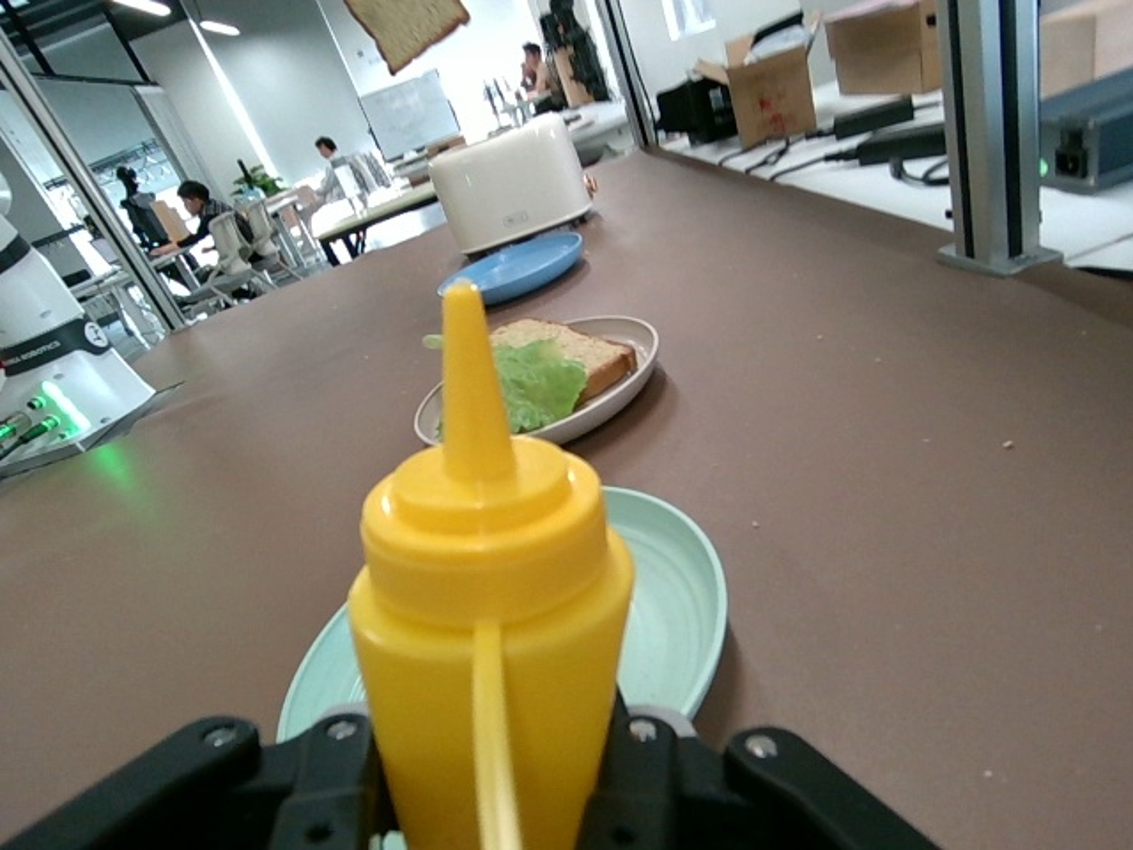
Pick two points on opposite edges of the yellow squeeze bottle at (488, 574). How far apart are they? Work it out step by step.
Real span ≈ 3.9 cm
Edges: (364, 555), (628, 597)
Apparent span = sqrt((628 - 364)^2 + (597 - 555)^2) = 267 px
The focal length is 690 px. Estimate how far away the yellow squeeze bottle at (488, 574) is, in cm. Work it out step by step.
Distance = focal length * real span / apparent span = 690 * 3.9 / 267 = 10.1 cm
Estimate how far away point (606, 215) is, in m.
1.08
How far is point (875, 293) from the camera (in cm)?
52.1
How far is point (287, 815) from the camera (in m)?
0.09
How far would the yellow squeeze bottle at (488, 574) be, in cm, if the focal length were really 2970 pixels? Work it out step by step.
Distance = focal length * real span / apparent span = 2970 * 3.9 / 267 = 43.4 cm
